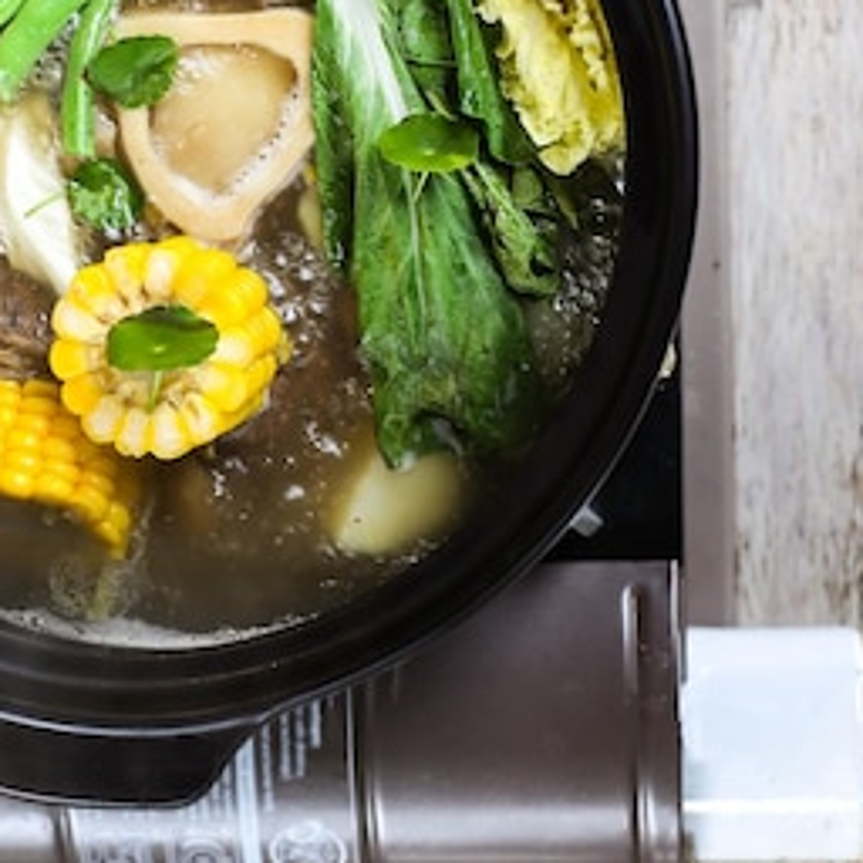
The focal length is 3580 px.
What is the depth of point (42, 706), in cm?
85.7
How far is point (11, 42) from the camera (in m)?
0.885
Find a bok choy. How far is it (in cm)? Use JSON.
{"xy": [382, 112], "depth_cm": 86.6}
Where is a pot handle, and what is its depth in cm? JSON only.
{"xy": [48, 750], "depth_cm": 87.3}
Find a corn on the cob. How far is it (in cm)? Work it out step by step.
Position in the image: (176, 389)
Edges: (58, 379), (274, 315)
Apparent span = √((274 − 58)² + (379 − 315)²) = 225 px
Actual span ≈ 5.4 cm
Depth = focal length × actual span / apparent span = 3580 × 5.4 / 225 = 85.9 cm
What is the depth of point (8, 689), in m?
0.862
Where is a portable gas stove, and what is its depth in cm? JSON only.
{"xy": [460, 726], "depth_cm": 93.3}
